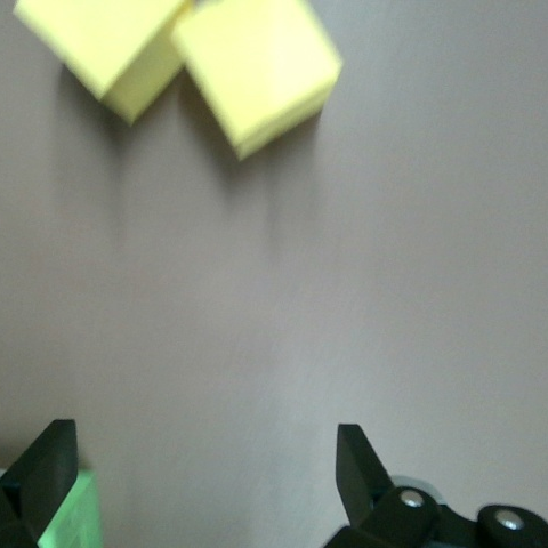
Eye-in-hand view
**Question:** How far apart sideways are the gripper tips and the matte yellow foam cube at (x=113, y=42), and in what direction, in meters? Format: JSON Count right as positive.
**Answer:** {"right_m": -0.049}

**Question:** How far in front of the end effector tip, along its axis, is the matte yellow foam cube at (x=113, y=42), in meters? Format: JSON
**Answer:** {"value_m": 0.063}

